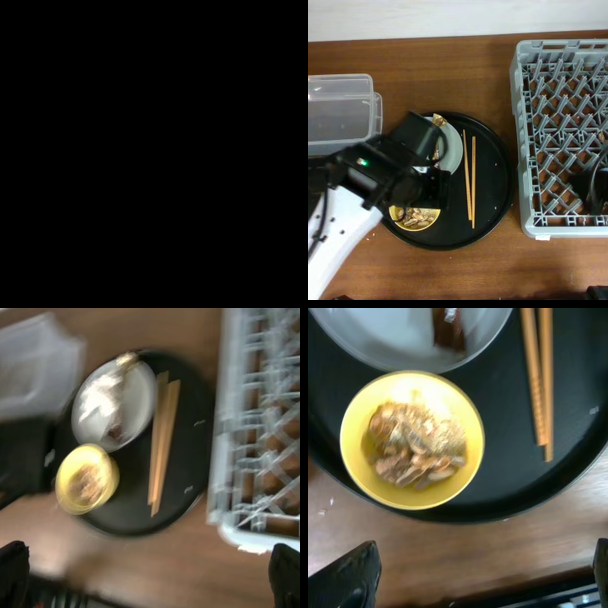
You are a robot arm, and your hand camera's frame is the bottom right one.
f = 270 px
For pointing at the brown wrapper at column 448, row 325, the required shift in the wrist image is up.
For pointing at the pale grey plate at column 390, row 334, the required shift in the wrist image is up.
In this image, the yellow bowl at column 412, row 440 sits on the gripper's left.
From the end effector fingertips to the round black tray at column 589, row 450 it is 242 millimeters.
The pale grey plate at column 390, row 334 lies ahead of the gripper tips, along the gripper axis, by 209 millimeters.
The approach-axis offset between the TCP and the brown wrapper at column 448, row 325 is 194 millimeters.
Along the gripper's pointing direction, the yellow bowl at column 412, row 440 lies ahead of the fingertips by 171 millimeters.
